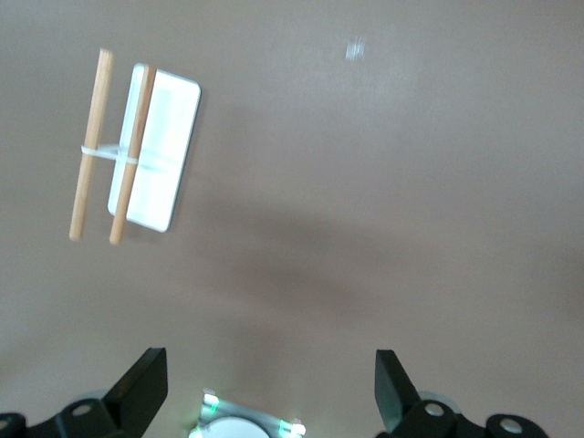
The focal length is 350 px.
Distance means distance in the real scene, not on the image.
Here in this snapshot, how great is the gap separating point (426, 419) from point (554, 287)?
1.853 feet

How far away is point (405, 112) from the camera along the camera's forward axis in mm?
500

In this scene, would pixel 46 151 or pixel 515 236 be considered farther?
pixel 46 151

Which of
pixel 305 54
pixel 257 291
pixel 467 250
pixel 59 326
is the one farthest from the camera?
pixel 59 326

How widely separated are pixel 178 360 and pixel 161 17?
0.560m

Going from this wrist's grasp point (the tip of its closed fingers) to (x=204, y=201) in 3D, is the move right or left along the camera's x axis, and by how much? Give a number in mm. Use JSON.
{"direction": "left", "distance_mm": 132}

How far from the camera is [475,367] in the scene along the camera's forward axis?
1.895ft

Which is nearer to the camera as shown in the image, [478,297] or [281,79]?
[281,79]

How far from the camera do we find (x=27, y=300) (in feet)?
2.101

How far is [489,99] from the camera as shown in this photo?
48.4 cm

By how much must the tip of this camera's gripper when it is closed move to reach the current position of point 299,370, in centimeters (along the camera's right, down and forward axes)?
(1.9, 19.4, 45.0)

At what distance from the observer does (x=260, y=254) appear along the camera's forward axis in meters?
0.572

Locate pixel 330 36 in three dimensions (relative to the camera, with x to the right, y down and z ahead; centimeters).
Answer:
(5.0, -25.8, 48.7)

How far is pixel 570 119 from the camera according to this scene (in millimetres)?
479

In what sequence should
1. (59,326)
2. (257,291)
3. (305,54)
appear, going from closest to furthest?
(305,54)
(257,291)
(59,326)

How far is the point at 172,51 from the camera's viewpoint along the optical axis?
51.3 cm

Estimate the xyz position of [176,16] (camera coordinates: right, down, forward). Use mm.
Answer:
(-169, -295, 502)

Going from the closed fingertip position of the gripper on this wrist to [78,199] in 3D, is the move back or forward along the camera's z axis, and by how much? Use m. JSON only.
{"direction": "forward", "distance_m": 0.277}

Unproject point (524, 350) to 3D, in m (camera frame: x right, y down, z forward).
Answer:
(0.368, 0.205, 0.562)

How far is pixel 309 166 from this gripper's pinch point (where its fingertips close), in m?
0.397

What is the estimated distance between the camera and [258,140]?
20.88 inches

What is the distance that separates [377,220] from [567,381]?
409 mm

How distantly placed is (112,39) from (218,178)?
10.00 inches

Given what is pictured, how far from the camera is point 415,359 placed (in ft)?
1.922

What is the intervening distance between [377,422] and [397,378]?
0.593 metres

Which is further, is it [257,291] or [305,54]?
[257,291]

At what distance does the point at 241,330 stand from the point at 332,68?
442 millimetres
